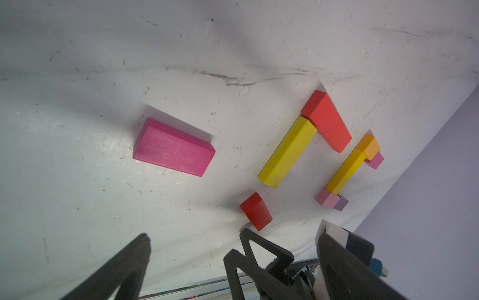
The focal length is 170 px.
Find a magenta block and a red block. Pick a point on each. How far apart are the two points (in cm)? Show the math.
Magenta block: at (165, 147), depth ≈ 13.0 cm
Red block: at (320, 110), depth ≈ 19.5 cm
Offset across the image ≈ 15.7 cm
Depth offset = 19.5 - 13.0 = 6.5 cm
Straight-line distance = √(offset across the image² + depth offset²) = √(15.7² + 6.5²) = 17.0 cm
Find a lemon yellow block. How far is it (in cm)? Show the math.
Pixel: (290, 149)
Opposite edges: (265, 184), (310, 121)
Apparent size = √((310 - 265)² + (184 - 121)²) = 77 px
Actual size ≈ 8.9 cm
Depth = focal length × actual size / apparent size = 170 × 8.9 / 77 = 19.6 cm
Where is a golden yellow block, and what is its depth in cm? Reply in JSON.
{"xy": [368, 145], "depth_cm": 30.2}
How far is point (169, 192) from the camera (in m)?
0.169
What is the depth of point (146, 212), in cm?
16.7
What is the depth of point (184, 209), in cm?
18.8
